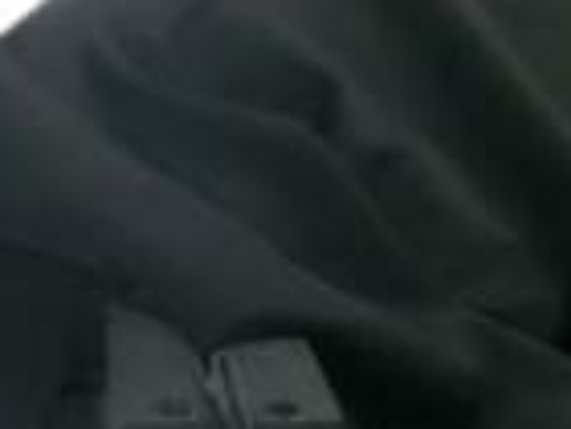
How far is the spot at (544, 226) located from the spot at (283, 202) (centimetres)? Round it. Write numbers in words.
Answer:
Six centimetres
Between the spot at (275, 373) and the spot at (328, 75), what's the distance (centimetres)? Round it. Write numbers in words.
Answer:
Sixteen centimetres
Where along the depth axis is the spot at (544, 226), counting from the camera (centimetres)? Round it. Write numbers in words.
Answer:
Twenty-one centimetres
which of the spot at (328, 75) and the spot at (283, 202) does the camera see from farther away
Answer:
The spot at (328, 75)
How much distance separates the camera from the spot at (2, 214) (centimetres)? Round it. Write numbers in words.
Answer:
Thirteen centimetres
how far is it the spot at (540, 312) to the spot at (2, 214)
(Unit: centimetres) Round it. Write numbers in words.
Answer:
Eleven centimetres
What's farther from the viewpoint: the spot at (271, 369) or the spot at (540, 312)?
Answer:
The spot at (540, 312)
